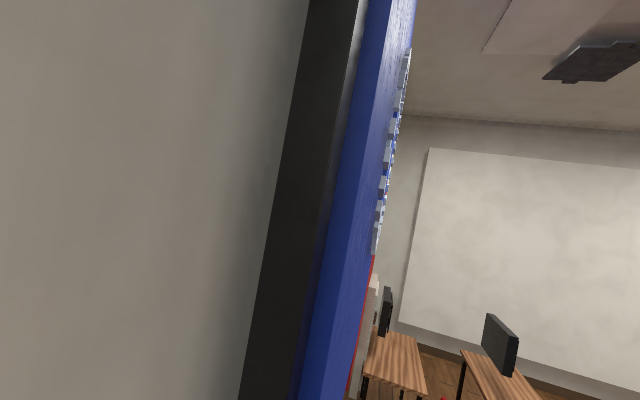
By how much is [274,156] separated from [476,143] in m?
3.80

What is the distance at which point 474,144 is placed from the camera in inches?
133.99

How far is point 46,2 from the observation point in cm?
13.7

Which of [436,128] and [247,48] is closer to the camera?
[247,48]

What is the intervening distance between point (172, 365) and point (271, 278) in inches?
5.77

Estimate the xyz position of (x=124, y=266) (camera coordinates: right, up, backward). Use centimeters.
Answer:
(-16.3, -5.6, -20.5)

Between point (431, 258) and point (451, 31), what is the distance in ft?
8.46

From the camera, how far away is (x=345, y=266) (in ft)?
1.07

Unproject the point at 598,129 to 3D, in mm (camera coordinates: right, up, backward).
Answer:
(3464, 877, -3045)

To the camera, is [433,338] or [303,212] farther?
[433,338]

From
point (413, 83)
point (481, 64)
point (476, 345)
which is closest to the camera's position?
point (481, 64)

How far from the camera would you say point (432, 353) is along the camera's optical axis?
342.3cm

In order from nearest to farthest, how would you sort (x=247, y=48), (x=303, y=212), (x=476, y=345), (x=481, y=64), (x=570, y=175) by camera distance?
(x=303, y=212) → (x=247, y=48) → (x=481, y=64) → (x=570, y=175) → (x=476, y=345)

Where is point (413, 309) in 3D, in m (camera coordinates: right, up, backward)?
(1.279, -1.497, -3.348)

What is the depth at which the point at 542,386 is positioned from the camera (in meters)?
3.08

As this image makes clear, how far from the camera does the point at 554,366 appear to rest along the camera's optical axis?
291.0 cm

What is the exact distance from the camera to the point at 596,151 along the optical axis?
304.1 centimetres

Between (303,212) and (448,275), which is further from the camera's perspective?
(448,275)

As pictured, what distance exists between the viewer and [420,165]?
140.87 inches

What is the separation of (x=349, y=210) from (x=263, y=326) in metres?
0.17

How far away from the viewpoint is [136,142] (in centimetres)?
19.6

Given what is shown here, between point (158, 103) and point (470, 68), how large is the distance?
9.468 feet

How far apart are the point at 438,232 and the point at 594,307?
1.83 meters
